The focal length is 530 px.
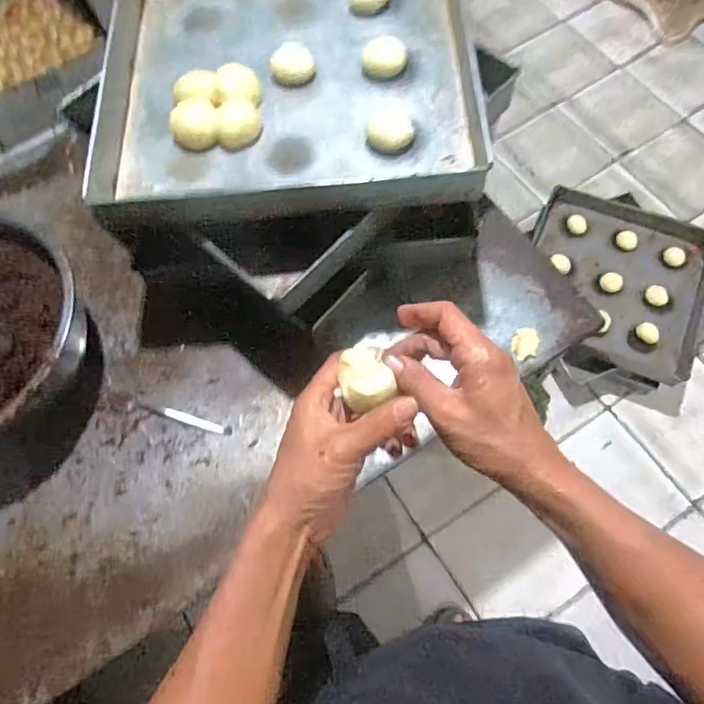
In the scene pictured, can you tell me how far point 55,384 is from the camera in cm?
70.8

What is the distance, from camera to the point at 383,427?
364 mm

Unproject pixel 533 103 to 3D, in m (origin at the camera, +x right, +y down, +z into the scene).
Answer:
(0.618, -0.849, 1.822)

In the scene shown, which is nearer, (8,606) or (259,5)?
(8,606)

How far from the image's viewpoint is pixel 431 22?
0.72m

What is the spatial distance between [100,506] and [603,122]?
196.1 cm

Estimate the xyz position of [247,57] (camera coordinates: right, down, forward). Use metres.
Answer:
(-0.143, -0.404, 0.734)

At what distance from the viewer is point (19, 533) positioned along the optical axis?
677mm

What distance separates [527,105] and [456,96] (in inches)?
53.66

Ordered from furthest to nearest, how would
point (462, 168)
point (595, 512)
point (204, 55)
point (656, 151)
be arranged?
point (656, 151), point (204, 55), point (462, 168), point (595, 512)

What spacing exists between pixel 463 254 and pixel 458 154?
0.462 ft

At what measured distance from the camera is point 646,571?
329 millimetres

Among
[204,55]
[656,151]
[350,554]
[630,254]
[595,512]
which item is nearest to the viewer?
[595,512]

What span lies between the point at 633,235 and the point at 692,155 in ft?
1.49

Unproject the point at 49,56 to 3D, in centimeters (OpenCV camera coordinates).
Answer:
(-100.2, -97.9, 177.3)

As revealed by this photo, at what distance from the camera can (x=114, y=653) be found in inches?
24.81

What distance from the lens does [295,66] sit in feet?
2.28

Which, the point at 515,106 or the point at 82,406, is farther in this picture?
the point at 515,106

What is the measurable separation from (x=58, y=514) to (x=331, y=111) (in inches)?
24.49

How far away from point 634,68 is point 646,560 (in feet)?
7.14

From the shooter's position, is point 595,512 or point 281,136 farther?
point 281,136

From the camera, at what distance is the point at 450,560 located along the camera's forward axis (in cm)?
130.5

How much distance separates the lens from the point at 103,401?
740 mm
